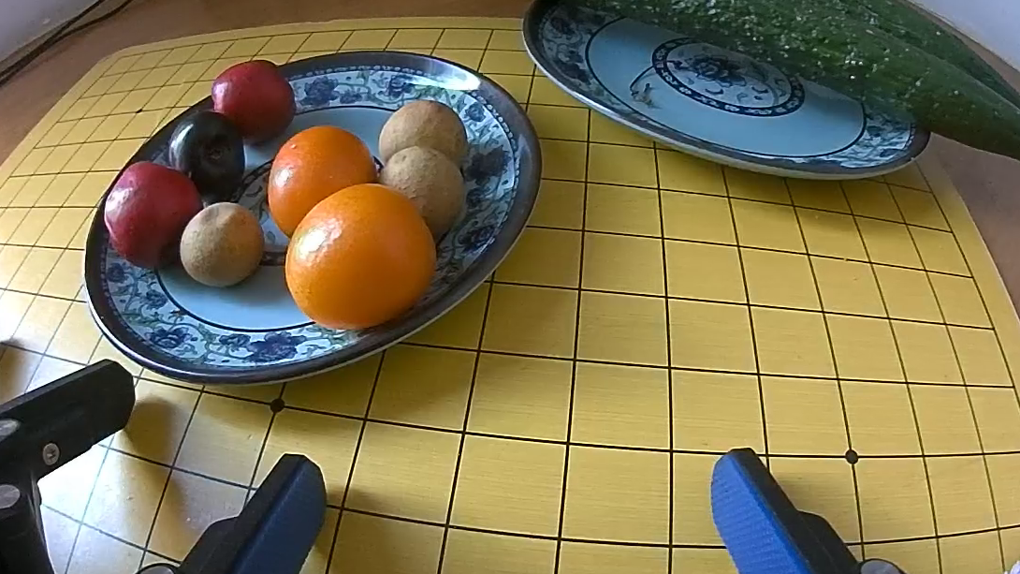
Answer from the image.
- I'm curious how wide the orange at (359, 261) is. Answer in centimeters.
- Around 3.4 cm.
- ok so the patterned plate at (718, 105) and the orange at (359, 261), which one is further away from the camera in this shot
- The patterned plate.
